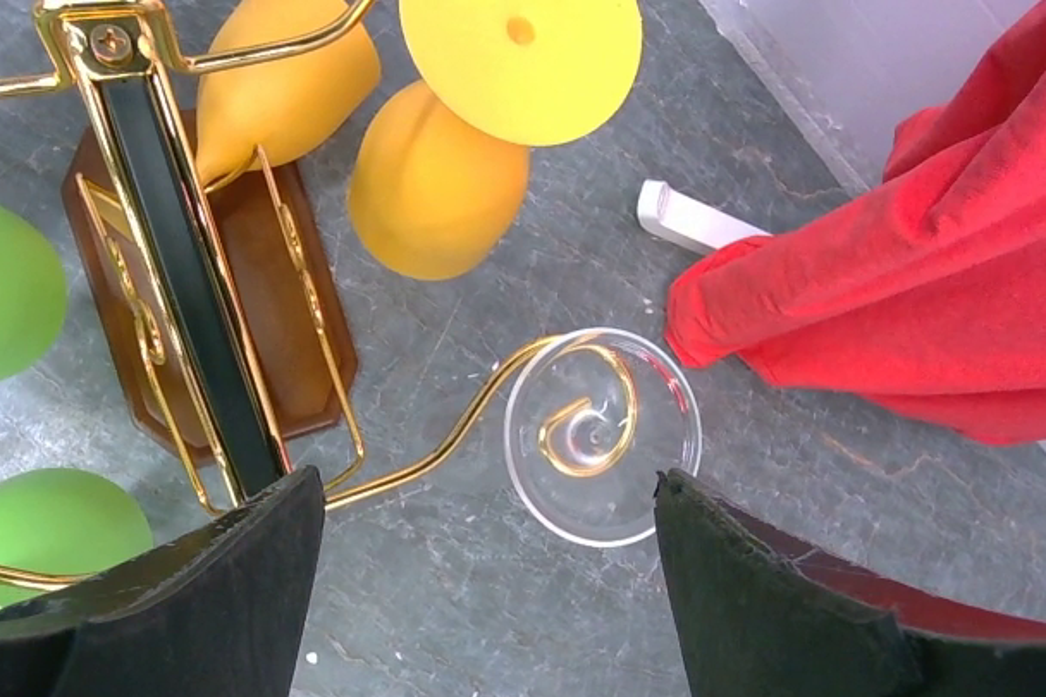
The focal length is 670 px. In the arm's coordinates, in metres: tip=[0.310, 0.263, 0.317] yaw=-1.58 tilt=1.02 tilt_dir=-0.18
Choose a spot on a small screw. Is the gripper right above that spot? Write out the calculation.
Small screw: pixel (110, 43)
Where the gripper would land: (365, 490)
Gap right in the picture ≈ -0.083 m
Gap up in the picture ≈ 0.097 m
Picture right, in the arm's axes = (cos(yaw), sin(yaw)) = (cos(-1.58), sin(-1.58)) = (-0.009, -1.000)
Picture up, in the arm's axes = (-sin(yaw), cos(yaw)) = (1.000, -0.009)
Move = gap right × picture right + gap up × picture up = -0.083 × (-0.009, -1.000) + 0.097 × (1.000, -0.009) = (0.098, 0.082) m
Target = tip + move = (0.310, 0.263) + (0.098, 0.082) = (0.408, 0.345) m
Length of the move = √(0.098² + 0.082²) = 0.128 m
Lined up (within 0.02 m)? 0.128 ≥ 0.02, so no
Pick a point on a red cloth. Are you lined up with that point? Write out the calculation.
Red cloth: pixel (857, 283)
Where the gripper would land: (365, 490)
Gap right in the picture ≈ 0.212 m
Gap up in the picture ≈ 0.097 m
Picture right, in the arm's axes = (cos(yaw), sin(yaw)) = (cos(-1.58), sin(-1.58)) = (-0.009, -1.000)
Picture up, in the arm's axes = (-sin(yaw), cos(yaw)) = (1.000, -0.009)
Move = gap right × picture right + gap up × picture up = 0.212 × (-0.009, -1.000) + 0.097 × (1.000, -0.009) = (0.095, -0.213) m
Target = tip + move = (0.310, 0.263) + (0.095, -0.213) = (0.405, 0.050) m
Length of the move = √(0.095² + (-0.213)²) = 0.233 m
Lined up (within 0.02 m)? 0.233 ≥ 0.02, so no
